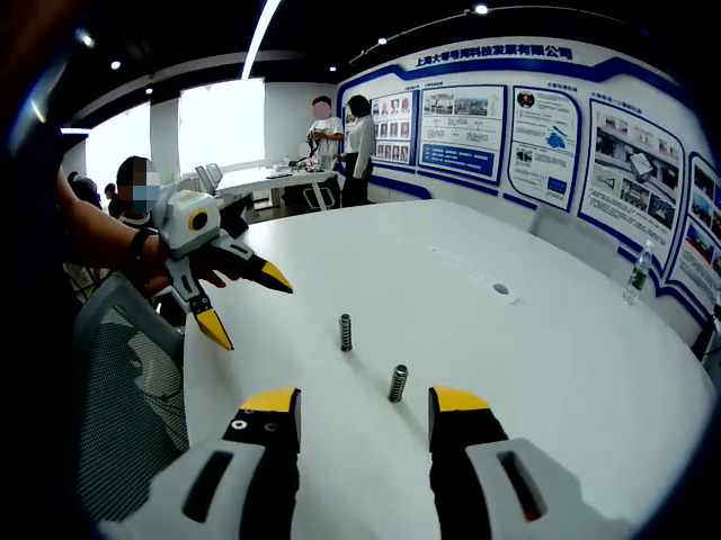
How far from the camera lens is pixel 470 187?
2.126 m

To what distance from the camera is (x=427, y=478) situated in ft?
0.533

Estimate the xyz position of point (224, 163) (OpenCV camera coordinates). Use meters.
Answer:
(-2.513, -2.069, 3.386)

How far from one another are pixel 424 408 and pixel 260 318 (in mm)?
276

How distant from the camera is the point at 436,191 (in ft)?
8.370

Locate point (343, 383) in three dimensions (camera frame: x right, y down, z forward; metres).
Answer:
(-0.026, 0.126, 0.267)

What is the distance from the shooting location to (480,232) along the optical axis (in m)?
0.764

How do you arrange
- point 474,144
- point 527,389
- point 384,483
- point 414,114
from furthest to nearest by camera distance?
point 414,114 > point 474,144 > point 527,389 > point 384,483

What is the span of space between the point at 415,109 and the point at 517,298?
2.838 metres

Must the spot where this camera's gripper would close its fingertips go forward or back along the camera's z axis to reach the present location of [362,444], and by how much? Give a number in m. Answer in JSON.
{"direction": "forward", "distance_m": 0.073}

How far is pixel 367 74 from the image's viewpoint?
108.74 inches

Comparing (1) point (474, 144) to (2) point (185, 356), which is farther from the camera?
(1) point (474, 144)

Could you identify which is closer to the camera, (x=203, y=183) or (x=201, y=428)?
(x=201, y=428)

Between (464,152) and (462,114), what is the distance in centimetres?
42.1

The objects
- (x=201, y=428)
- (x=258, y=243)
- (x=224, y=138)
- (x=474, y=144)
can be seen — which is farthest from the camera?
(x=224, y=138)

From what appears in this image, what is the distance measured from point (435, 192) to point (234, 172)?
2.941 metres

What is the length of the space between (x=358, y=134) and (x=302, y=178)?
0.722m

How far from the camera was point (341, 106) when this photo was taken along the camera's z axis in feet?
12.045

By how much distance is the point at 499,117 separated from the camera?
1.510 metres

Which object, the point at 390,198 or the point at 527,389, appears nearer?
the point at 527,389

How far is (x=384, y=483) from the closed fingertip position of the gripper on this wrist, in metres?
0.136

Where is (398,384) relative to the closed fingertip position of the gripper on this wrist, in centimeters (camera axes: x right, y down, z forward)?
(3.1, 4.8, 10.3)

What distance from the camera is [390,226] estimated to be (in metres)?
0.748

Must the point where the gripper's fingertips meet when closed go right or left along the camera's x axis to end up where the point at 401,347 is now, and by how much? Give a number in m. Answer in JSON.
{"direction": "right", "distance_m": 0.047}

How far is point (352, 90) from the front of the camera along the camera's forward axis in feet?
10.678

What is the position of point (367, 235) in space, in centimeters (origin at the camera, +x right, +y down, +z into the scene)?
(0.9, -12.2, 66.9)

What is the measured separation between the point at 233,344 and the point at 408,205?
2.981 feet
